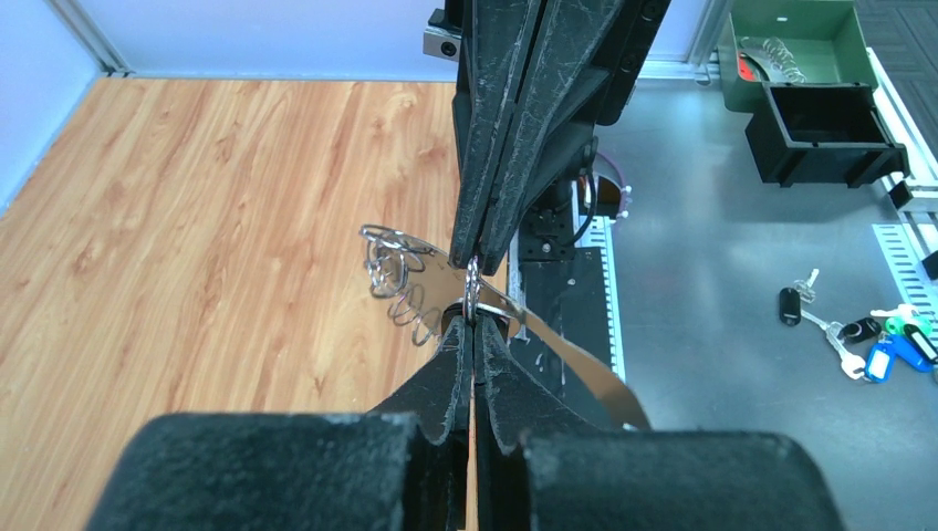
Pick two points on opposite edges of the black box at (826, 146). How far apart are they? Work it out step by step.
Actual size ≈ 13.4 cm
Edges: (826, 84), (826, 181)
Size in pixels = 181 - 84 = 97 px
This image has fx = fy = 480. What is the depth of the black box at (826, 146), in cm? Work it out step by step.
Depth = focal length · actual size / size in pixels = 480 · 13.4 / 97 = 66.3 cm
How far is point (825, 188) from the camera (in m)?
0.644
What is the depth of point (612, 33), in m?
0.141
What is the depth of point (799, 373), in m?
0.518
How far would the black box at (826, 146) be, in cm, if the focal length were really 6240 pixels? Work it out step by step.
Depth = focal length · actual size / size in pixels = 6240 · 13.4 / 97 = 862.0 cm
